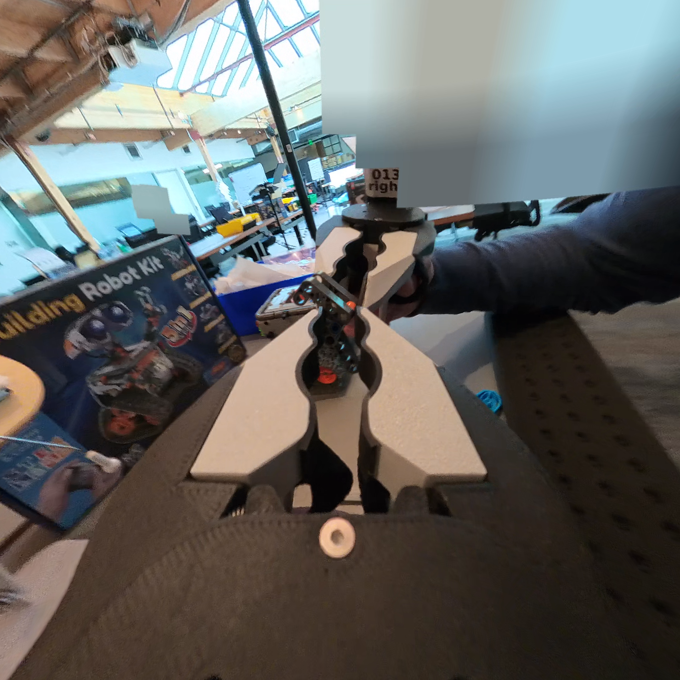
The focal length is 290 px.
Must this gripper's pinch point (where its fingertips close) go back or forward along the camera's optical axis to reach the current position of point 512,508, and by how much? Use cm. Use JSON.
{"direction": "back", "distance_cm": 9.5}

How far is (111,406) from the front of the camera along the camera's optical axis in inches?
13.37

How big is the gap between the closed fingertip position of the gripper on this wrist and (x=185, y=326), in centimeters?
35.8

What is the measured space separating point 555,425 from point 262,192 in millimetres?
3349

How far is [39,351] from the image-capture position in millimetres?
289

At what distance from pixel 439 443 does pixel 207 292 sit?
1.542 ft

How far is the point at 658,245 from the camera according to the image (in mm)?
272

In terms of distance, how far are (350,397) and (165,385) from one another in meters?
0.258

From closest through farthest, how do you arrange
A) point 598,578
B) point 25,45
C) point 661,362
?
1. point 598,578
2. point 661,362
3. point 25,45

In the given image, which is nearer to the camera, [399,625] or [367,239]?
[399,625]

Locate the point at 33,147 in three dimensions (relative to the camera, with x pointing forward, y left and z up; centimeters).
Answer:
(489.6, 526.0, 329.7)

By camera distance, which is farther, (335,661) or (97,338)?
(97,338)

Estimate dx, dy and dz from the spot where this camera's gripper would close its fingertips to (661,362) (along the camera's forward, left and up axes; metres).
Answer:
(1.043, -1.348, -0.110)

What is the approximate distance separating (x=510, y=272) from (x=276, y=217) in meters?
3.041

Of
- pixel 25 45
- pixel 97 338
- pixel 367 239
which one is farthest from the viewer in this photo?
pixel 25 45

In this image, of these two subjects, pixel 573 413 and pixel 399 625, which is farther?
pixel 573 413

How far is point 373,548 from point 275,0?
7.109 metres

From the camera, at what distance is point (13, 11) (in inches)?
121.86

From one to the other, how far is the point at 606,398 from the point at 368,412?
0.942 feet

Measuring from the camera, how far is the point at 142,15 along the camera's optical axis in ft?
11.040

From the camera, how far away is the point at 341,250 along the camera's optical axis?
7.85 inches

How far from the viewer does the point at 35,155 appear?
492.9 centimetres

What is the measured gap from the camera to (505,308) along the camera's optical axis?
35.2cm

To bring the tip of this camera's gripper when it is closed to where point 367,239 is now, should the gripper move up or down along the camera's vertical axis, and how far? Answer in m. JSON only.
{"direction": "up", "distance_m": 0.070}

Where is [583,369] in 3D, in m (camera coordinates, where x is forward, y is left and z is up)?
(0.283, -0.242, -0.029)

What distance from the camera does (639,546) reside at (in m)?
0.167

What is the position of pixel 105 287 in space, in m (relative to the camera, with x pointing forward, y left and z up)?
(0.340, 0.280, 0.063)
